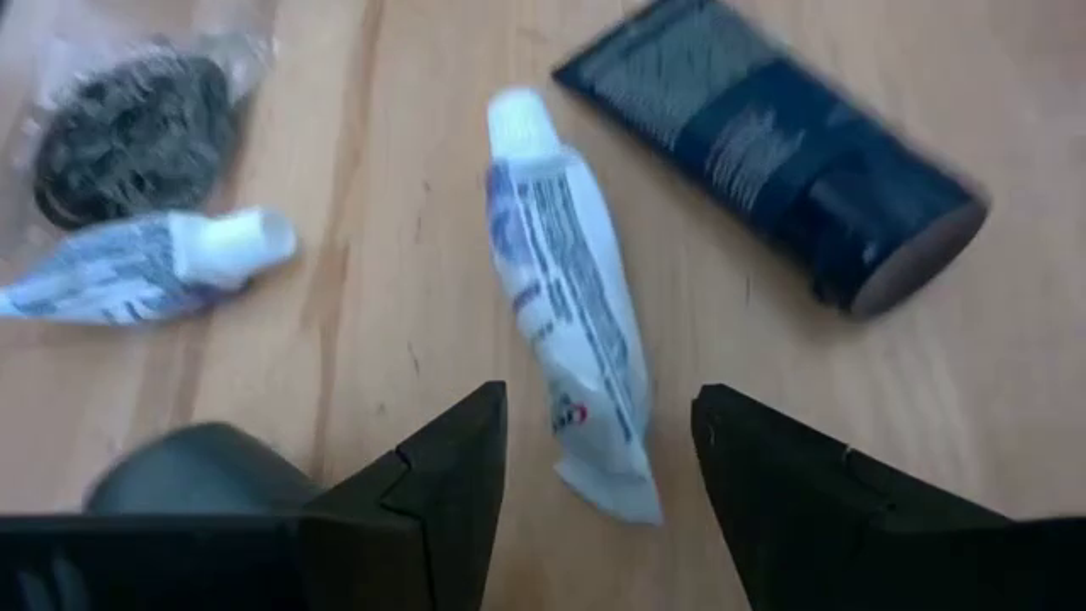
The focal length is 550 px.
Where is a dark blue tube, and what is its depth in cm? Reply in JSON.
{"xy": [772, 145], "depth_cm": 9.9}
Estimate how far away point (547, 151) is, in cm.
12.1
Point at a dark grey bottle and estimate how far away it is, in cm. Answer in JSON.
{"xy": [201, 470], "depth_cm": 10.5}
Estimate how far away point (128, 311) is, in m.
0.158
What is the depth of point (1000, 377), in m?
0.097
